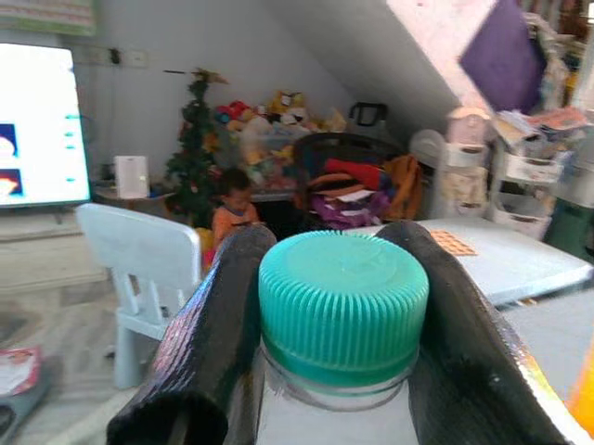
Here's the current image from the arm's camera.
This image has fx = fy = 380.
width (the ribbed teal screw cap @ (343, 297)): 3 cm
